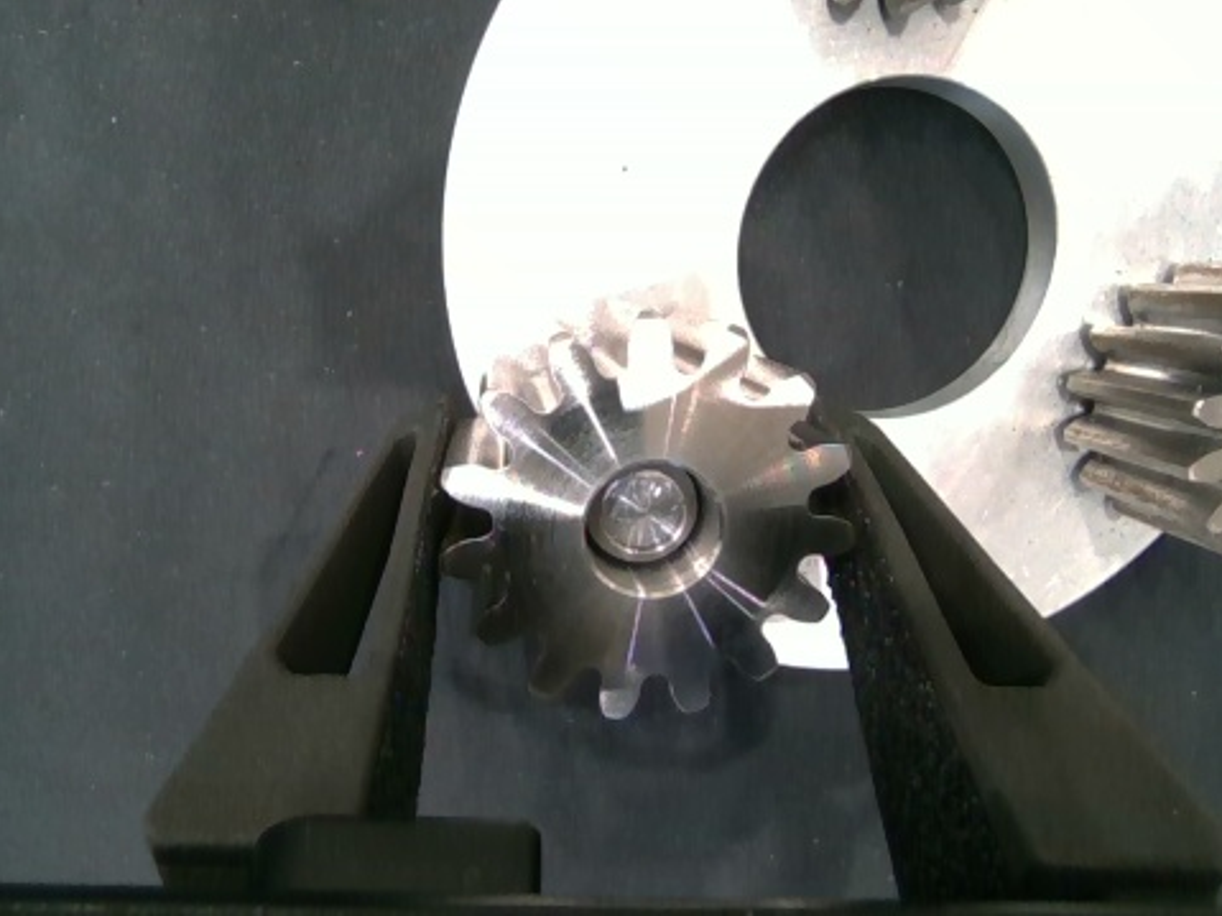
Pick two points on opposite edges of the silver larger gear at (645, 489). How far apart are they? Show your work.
True span: about 4.4 cm
Opposite edges: (639, 317), (652, 674)
Span in the image = sqrt((652 - 639)^2 + (674 - 317)^2) = 357 px
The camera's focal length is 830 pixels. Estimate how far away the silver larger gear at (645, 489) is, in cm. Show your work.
Depth = focal length * true span / span in the image = 830 * 4.4 / 357 = 10.2 cm
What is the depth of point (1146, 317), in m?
0.12
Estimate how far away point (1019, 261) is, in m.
0.13
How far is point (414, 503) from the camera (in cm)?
9.8
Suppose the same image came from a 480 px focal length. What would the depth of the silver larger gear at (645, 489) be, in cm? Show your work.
Depth = focal length * true span / span in the image = 480 * 4.4 / 357 = 5.9 cm
